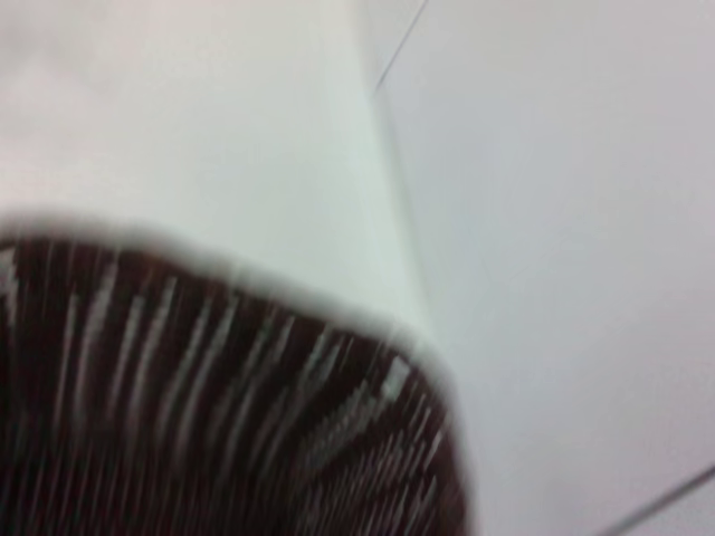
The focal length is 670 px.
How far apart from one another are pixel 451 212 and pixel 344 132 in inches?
5.50

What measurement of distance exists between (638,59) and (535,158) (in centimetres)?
7.2

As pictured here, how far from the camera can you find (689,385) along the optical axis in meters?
0.27

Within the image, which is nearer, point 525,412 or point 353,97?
point 525,412

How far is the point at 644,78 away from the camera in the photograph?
1.014 ft

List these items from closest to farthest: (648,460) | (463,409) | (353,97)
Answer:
(648,460)
(463,409)
(353,97)

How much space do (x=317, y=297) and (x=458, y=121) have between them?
145mm

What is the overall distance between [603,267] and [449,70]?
0.644ft

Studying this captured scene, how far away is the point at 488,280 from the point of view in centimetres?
39.0

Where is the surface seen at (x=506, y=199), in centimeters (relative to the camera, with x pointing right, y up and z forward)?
(8.0, 4.0, 38.4)

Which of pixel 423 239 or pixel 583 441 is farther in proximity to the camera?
pixel 423 239

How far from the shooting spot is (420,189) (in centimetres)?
46.7

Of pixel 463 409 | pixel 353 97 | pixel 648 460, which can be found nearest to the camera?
pixel 648 460

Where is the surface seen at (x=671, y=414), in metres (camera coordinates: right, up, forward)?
(0.124, -0.059, 0.276)

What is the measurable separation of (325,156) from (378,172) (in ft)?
0.14

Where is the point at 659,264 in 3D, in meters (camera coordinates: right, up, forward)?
(0.125, 0.002, 0.290)

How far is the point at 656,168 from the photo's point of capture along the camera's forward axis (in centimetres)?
29.7

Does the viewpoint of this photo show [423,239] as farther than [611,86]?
Yes

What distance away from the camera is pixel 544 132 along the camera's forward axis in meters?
0.36

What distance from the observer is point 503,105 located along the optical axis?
397mm

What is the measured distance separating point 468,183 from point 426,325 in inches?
3.75

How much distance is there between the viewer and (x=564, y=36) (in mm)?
358

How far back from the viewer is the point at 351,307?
17.08 inches
